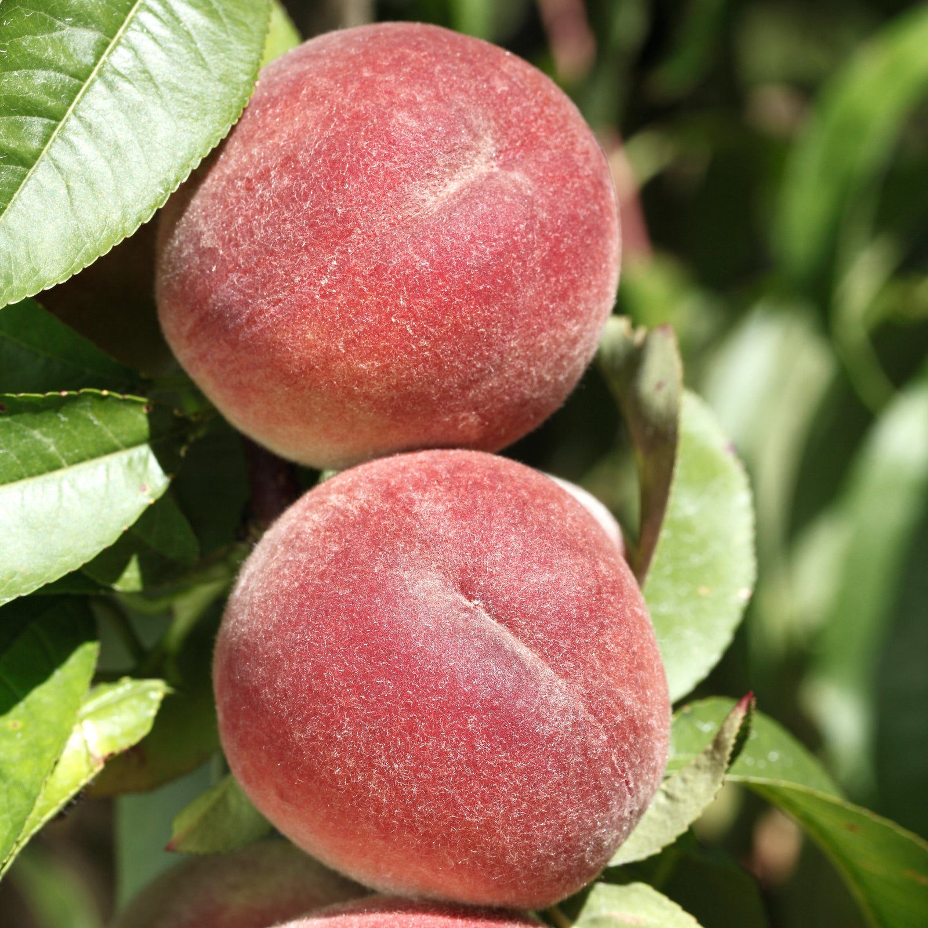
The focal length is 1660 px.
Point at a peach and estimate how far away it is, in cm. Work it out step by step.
Position in the image: (391, 250)
Edges: (190, 372), (587, 131)
Apparent size = sqrt((587 - 190)^2 + (372 - 131)^2) = 464 px
True size: about 6.7 cm
Distance = focal length * true size / apparent size = 1660 * 6.7 / 464 = 24.0 cm
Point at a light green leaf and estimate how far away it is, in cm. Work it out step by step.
Position in the image: (702, 553)
Edges: (682, 695), (707, 408)
Apparent size = sqrt((707 - 682)^2 + (695 - 408)^2) = 288 px
True size: about 5.0 cm
Distance = focal length * true size / apparent size = 1660 * 5.0 / 288 = 28.8 cm
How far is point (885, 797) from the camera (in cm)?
35.7
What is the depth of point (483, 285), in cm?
23.6
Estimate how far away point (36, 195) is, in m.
0.231
